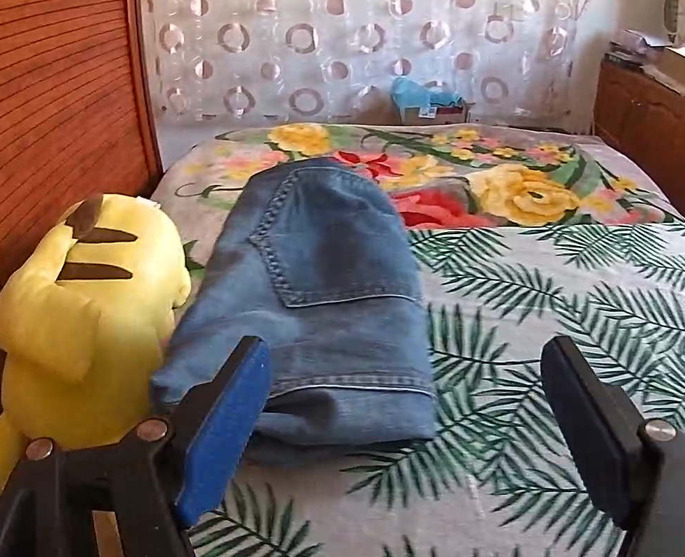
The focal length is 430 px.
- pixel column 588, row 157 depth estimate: 1.18 meters.
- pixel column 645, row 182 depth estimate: 1.06 meters.
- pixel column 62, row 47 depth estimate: 0.61 meters.
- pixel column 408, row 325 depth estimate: 0.26 meters.
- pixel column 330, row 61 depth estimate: 1.77 meters.
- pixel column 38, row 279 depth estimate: 0.40 meters.
